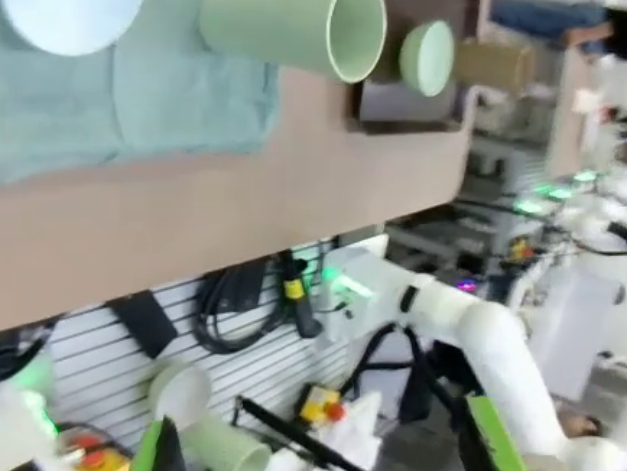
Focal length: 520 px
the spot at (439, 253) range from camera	254.8 cm
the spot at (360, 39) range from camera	44.5 cm
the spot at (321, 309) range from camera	107.8 cm
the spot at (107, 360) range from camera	71.7 cm
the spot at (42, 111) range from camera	37.4 cm
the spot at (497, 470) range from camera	10.2 cm
